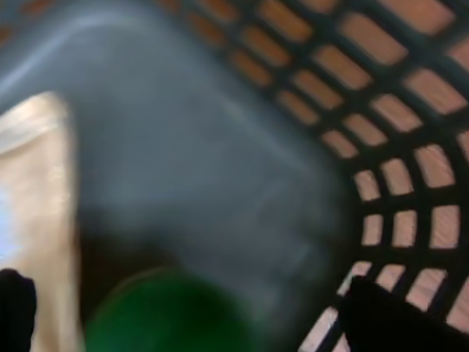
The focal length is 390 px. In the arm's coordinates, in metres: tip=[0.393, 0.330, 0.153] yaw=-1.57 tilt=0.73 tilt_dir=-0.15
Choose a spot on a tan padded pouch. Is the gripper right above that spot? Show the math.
Tan padded pouch: pixel (26, 167)
Spot straight below the gripper: (149, 273)
Error right in the picture ~ -0.063 m
Error up in the picture ~ 0.050 m
Picture right, in the arm's axes = (cos(yaw), sin(yaw)) = (cos(-1.57), sin(-1.57)) = (0.001, -1.000)
Picture up, in the arm's axes = (-sin(yaw), cos(yaw)) = (1.000, 0.001)
Move = error right * picture right + error up * picture up = -0.063 * (0.001, -1.000) + 0.050 * (1.000, 0.001) = (0.050, 0.063) m
Target = tip + move = (0.393, 0.330) + (0.050, 0.063) = (0.443, 0.393) m
Length of the move = sqrt(0.050**2 + 0.063**2) = 0.080 m
Lined up (within 0.02 m)? 0.080 >= 0.02, so no
